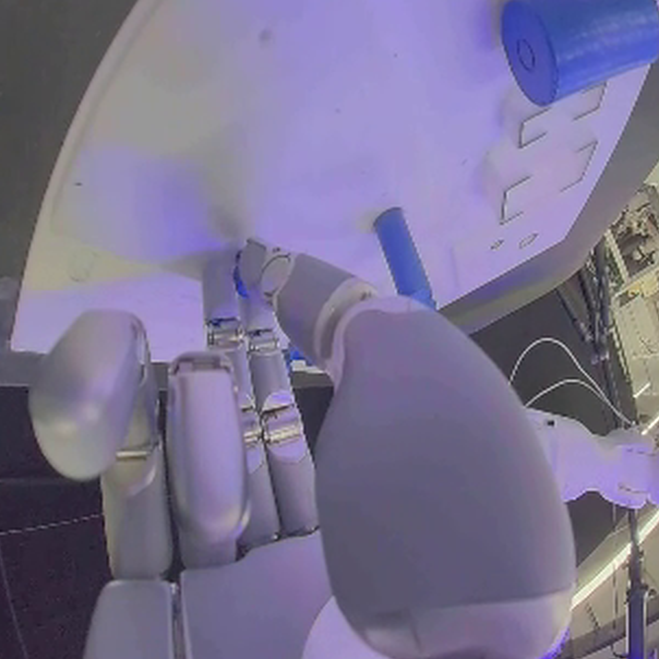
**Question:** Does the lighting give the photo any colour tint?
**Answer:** Yes, there is a noticeable purple-blue tint, especially over the white surface.

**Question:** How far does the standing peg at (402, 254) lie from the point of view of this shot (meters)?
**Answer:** It's about 0.138 m away.

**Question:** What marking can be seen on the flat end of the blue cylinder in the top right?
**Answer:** There is a small dark outlined loop on its end.

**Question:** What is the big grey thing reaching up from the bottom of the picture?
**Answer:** A robotic hand

